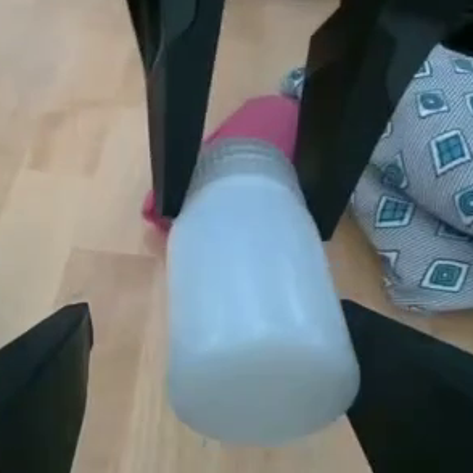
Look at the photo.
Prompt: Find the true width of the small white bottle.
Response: ~2.9cm.

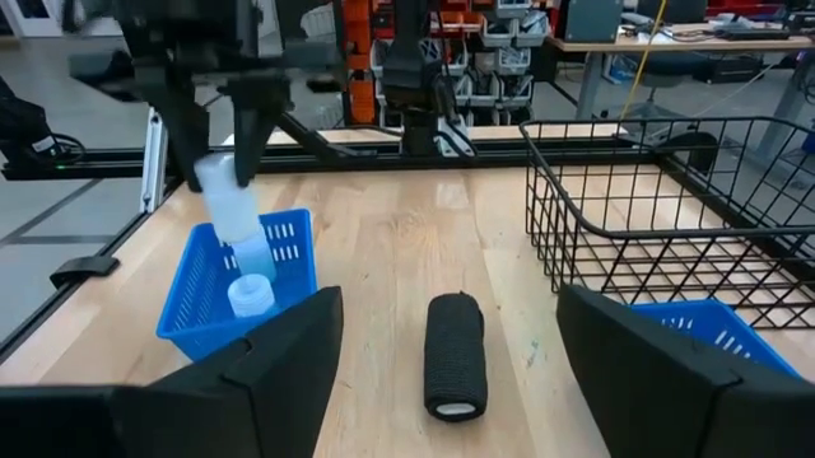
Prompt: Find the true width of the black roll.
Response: ~4.3cm.

